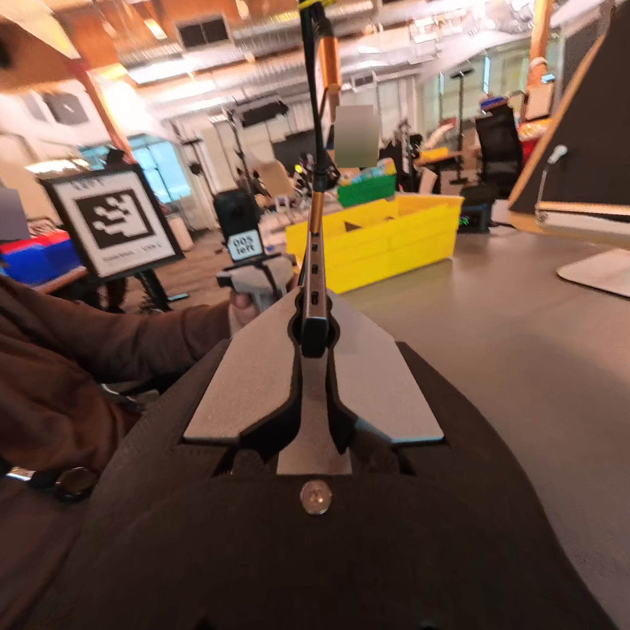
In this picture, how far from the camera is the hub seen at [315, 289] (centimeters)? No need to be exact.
10 cm.

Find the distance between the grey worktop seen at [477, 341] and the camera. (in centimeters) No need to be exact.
29 cm.

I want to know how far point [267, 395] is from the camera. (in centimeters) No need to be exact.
7 cm.

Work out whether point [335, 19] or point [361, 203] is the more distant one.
Point [335, 19].

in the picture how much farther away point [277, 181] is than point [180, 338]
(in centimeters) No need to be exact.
145 cm.

